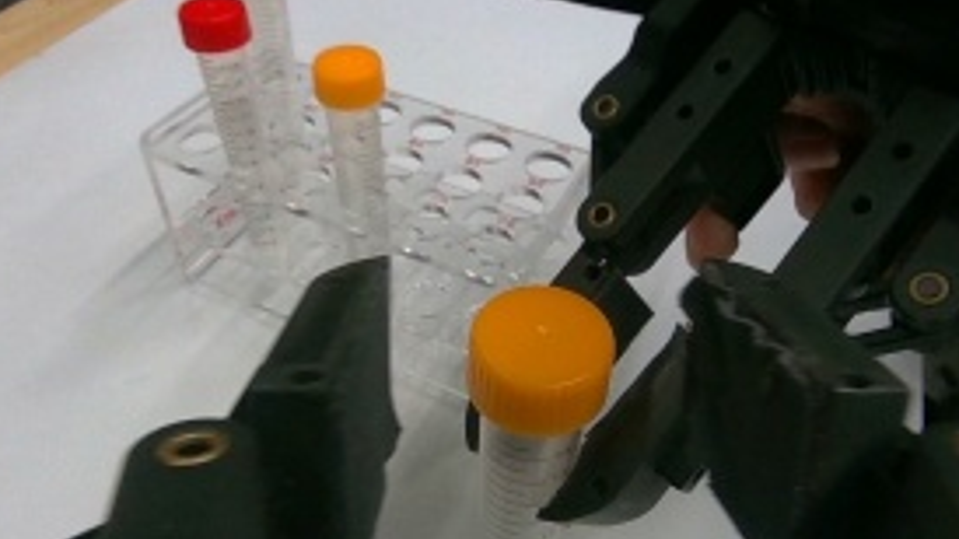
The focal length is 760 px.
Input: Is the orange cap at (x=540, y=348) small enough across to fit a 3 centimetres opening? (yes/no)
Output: Yes.
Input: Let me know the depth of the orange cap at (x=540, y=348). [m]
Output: About 0.107 metres.
